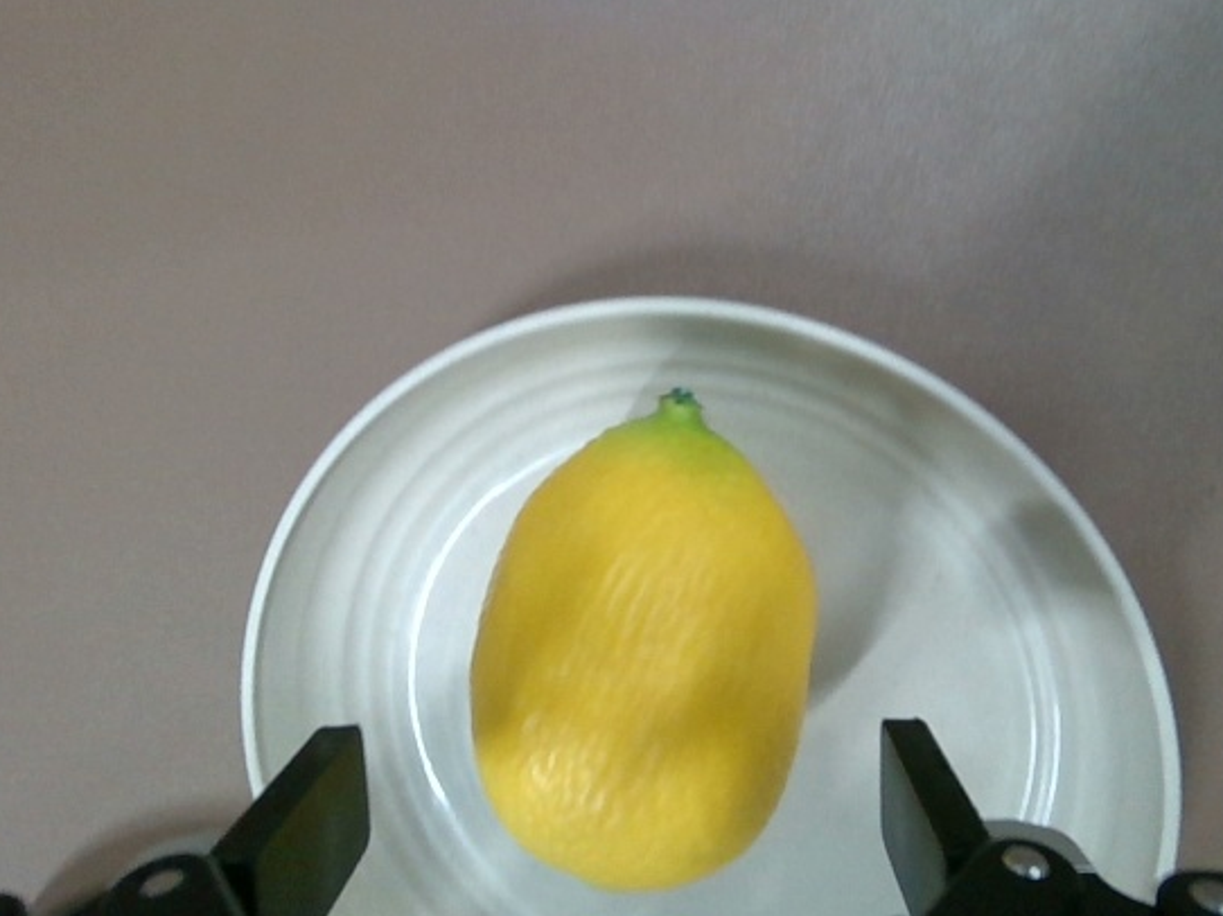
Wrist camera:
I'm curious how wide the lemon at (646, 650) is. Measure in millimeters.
59
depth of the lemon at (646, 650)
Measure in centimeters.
13.7
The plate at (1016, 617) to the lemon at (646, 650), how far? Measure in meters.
0.082
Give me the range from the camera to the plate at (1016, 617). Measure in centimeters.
17.5
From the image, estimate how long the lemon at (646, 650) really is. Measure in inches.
3.2
